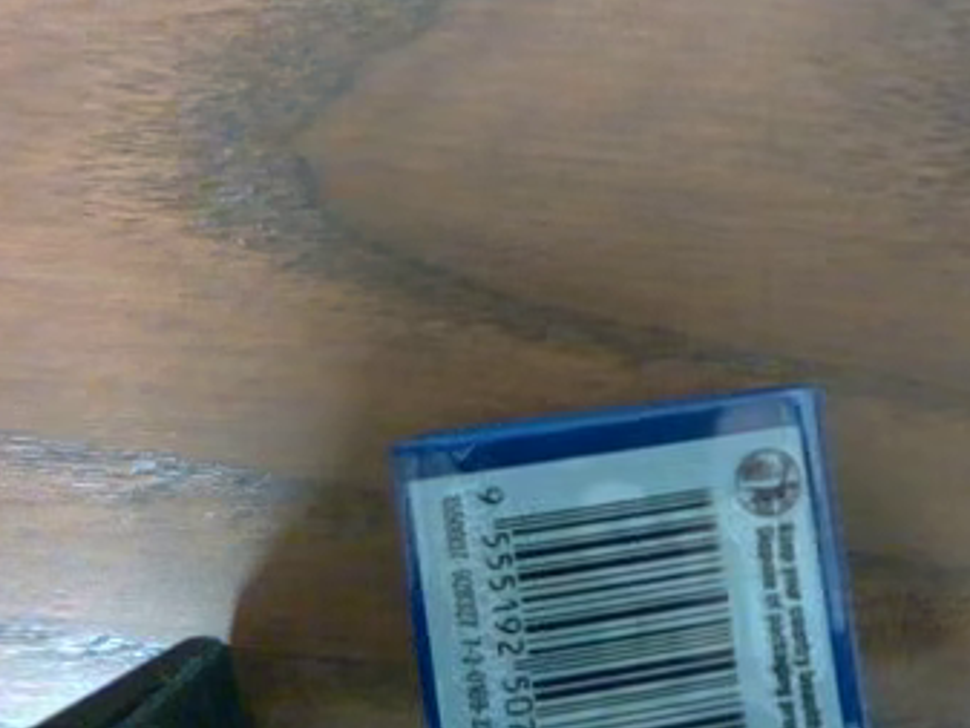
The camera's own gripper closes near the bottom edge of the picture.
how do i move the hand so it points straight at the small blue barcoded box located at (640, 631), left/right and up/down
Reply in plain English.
The alignment correction needed for the small blue barcoded box in the gripper frame is 0.1 centimeters right and 1.7 centimeters up.

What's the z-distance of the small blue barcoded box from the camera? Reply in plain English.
The depth of the small blue barcoded box is 8.1 centimeters.

